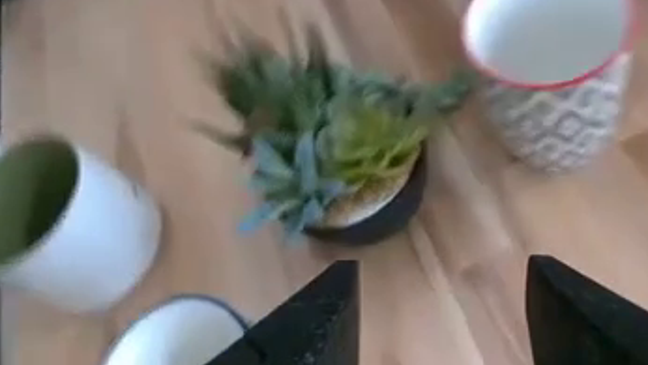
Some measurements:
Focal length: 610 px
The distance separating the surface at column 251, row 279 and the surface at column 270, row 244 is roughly 26 millimeters.
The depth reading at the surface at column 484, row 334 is 336 millimeters.
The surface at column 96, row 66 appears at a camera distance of 576 millimeters.
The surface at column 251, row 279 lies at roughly 409 millimeters from the camera.
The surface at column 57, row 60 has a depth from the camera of 602 millimeters.
